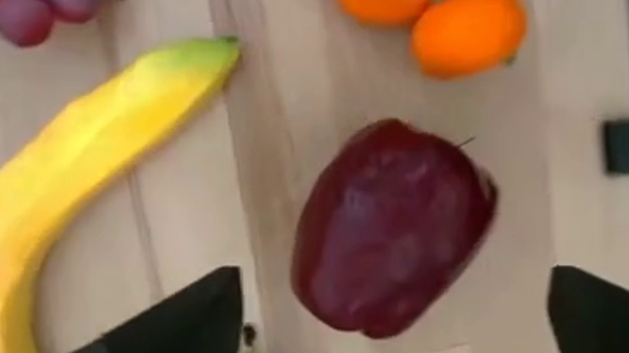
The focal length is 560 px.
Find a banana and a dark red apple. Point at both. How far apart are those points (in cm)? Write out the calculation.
Banana: pixel (28, 213), depth ≈ 20.7 cm
Dark red apple: pixel (391, 228), depth ≈ 19.2 cm
Difference in the image plane ≈ 13.5 cm
Depth difference = 20.7 − 19.2 = 1.5 cm
Distance = √(difference in the image plane² + depth difference²) = √(13.5² + 1.5²) = 13.6 cm
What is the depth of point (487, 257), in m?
0.256
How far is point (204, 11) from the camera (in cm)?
23.2
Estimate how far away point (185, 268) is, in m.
0.246
